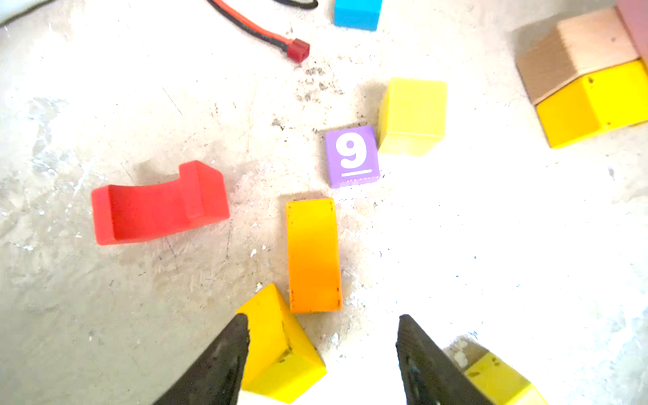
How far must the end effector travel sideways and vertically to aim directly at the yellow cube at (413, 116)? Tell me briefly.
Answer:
Move the gripper 0.05 m right and 0.07 m up.
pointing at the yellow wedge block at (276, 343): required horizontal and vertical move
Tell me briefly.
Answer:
The move is 0.02 m left and 0.02 m down.
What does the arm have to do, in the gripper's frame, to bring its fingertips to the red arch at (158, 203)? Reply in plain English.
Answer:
0.10 m left, 0.02 m up and 0.06 m forward to reach the red arch at (158, 203).
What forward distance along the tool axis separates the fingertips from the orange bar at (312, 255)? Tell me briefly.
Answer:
0.04 m in the pointing direction.
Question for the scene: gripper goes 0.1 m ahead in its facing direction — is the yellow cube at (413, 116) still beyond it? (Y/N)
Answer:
N
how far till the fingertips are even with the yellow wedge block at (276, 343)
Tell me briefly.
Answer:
Approx. 0.01 m.
